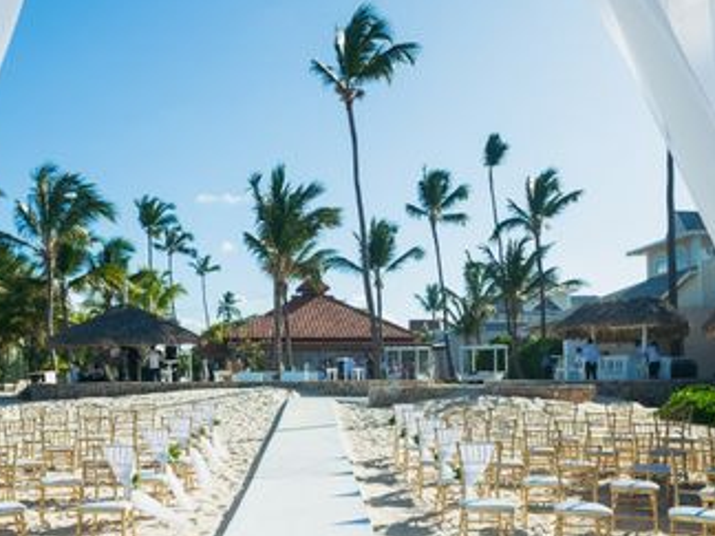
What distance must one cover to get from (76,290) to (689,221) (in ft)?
101

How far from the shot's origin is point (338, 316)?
41788mm

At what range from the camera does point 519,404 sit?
1812 cm

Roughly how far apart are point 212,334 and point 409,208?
14.1m

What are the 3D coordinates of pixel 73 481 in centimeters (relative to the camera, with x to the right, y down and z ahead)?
(-307, 232, 723)

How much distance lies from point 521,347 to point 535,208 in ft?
34.9

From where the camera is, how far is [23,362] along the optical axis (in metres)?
33.8

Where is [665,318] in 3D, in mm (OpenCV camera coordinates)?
(9652, 1743, 23735)

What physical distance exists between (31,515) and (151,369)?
21.0 meters

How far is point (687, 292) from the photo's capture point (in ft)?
104

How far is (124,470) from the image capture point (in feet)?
21.5

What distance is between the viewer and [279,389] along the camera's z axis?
2556 cm

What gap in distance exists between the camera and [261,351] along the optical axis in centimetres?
4065

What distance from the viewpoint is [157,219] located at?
52.4m

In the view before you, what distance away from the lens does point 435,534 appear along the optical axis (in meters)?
7.13

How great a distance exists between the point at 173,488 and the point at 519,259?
32820 millimetres

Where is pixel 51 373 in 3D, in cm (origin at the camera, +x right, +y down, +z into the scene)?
(-1491, 518, 3297)

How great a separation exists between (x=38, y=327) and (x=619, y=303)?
27498 mm
